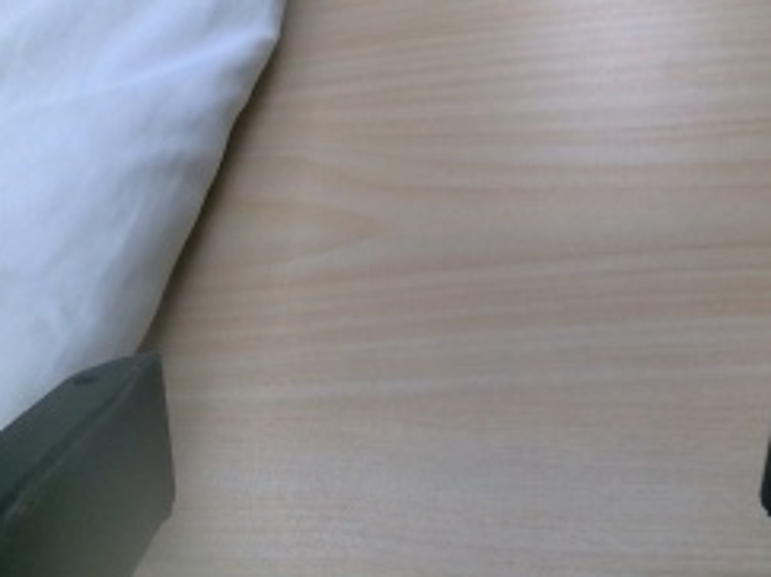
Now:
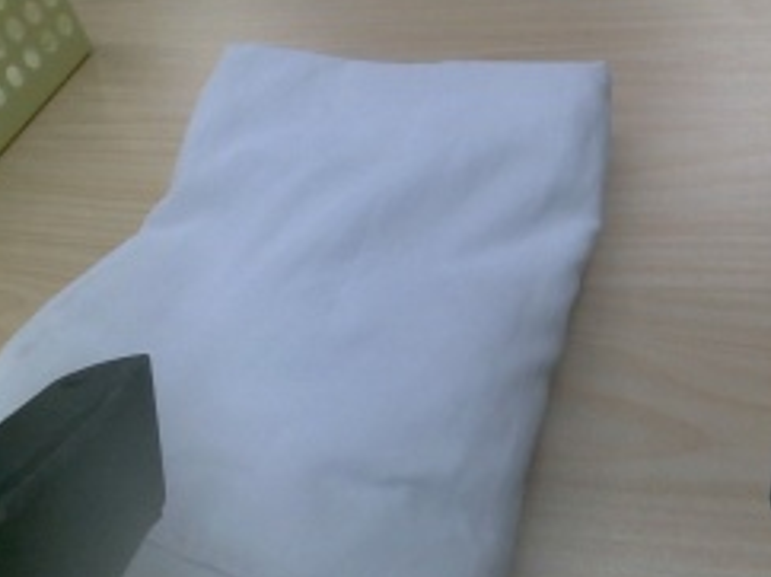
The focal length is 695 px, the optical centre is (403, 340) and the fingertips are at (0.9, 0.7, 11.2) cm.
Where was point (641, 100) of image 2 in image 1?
out of view
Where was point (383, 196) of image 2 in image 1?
[32, 25]
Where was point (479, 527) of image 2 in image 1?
[74, 312]
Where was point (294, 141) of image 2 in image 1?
out of view
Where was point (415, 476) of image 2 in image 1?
[0, 269]
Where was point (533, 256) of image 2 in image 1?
[191, 66]
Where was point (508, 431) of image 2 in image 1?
[122, 220]
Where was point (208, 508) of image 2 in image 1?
out of view
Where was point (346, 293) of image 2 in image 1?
out of view
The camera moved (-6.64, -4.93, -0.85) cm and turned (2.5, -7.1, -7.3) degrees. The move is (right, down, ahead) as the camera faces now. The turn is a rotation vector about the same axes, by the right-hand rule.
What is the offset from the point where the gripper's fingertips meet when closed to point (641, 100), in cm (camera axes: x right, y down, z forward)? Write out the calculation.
Same point in image 1: out of view, so can't triangulate
Estimated depth ≈ 28.6 cm
Right of the camera = (x − centre x) × depth ÷ focal length = (641 − 403) × 28.6 ÷ 695 = 9.8 cm
Down from the camera = (y − centre y) × depth ÷ focal length = (100 − 340) × 28.6 ÷ 695 = -9.9 cm
From the fingertips = (right, down, depth) − fingertips = (9.8, -9.9, 28.6) − (0.9, 0.7, 11.2) = (8.9, -10.6, 17.4) cm
Is that point where the fingertips would close? no
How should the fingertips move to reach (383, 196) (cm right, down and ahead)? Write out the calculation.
Same point in image 1: (32, 25)
Lens distortion: small
Without the rotation = (32, 25) rotated by (-2.5, 7.1, 7.3) degrees = (179, 40)
Disparity in x = 179 − 383 = -204 px
Pixels from centre = 179 − 403 = -224 px
Depth = (focal length × move right − pixels from centre × move ahead) ÷ disparity = (695 × (-6.64) − (-224) × (-0.85)) ÷ (-204) = (-4614.8 − 190.4) ÷ (-204) = -4805.2 ÷ (-204) = 23.6 cm
Right of the camera = (x − centre x) × depth ÷ focal length = (383 − 403) × 23.6 ÷ 695 = -0.7 cm
Down from the camera = (y − centre y) × depth ÷ focal length = (196 − 340) × 23.6 ÷ 695 = -4.9 cm
From the fingertips = (right, down, depth) − fingertips = (-0.7, -4.9, 23.6) − (0.9, 0.7, 11.2) = (-1.6, -5.6, 12.4) cm
Is that point where the fingertips would close? no
